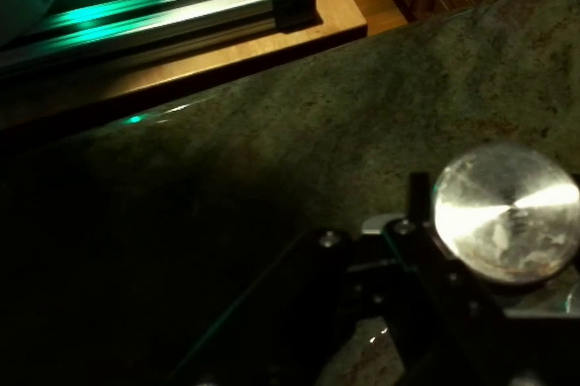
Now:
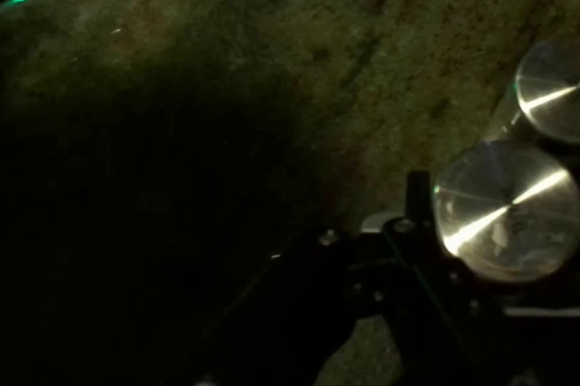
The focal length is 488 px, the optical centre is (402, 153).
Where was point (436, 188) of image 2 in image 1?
on the gripper
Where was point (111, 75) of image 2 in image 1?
[206, 200]
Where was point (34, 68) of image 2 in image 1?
[143, 180]
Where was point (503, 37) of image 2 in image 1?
hidden
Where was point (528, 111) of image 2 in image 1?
hidden
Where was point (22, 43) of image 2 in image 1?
[138, 157]
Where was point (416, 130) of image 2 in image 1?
hidden
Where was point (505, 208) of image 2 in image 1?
moved
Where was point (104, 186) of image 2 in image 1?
[178, 301]
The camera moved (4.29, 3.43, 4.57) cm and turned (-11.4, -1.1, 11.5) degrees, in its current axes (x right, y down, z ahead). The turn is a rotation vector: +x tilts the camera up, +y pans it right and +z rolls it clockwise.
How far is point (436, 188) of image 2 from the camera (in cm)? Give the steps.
Match in image 1: it moves with the camera, so can't triangulate
Depth by eye ~ 14.6 cm
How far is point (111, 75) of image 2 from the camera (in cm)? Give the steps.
Match in image 1: (206, 200)
Lens distortion: small
With the camera's turn undone = (206, 200) rotated by (11.4, 1.1, -11.5) degrees = (222, 140)
Parallax in x = 222 - 111 = 111 px
Pixels from centre = 222 - 402 = -180 px
Depth = (focal length * move right - pixels from centre * move ahead) / parallax = (488 * 4.29 - (-180) * 4.57) / 111 = (2093.52 - (-822.6)) / 111 = 2916.12 / 111 = 26.3 cm
